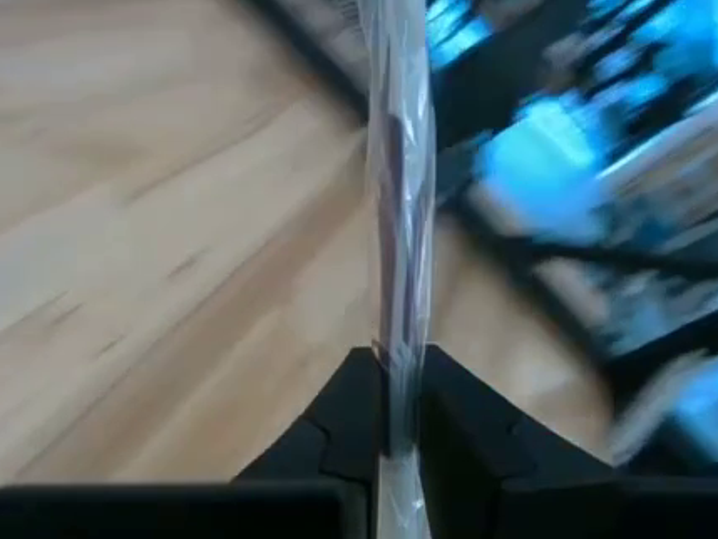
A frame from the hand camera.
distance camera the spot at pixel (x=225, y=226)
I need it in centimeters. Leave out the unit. 38.2
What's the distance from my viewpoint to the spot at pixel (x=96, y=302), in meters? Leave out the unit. 0.288
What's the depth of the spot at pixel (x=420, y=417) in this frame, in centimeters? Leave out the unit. 8.6
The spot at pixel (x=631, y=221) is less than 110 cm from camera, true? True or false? False.
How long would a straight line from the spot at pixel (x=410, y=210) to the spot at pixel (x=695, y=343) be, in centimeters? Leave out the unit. 62.3
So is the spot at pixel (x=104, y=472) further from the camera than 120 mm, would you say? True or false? True.
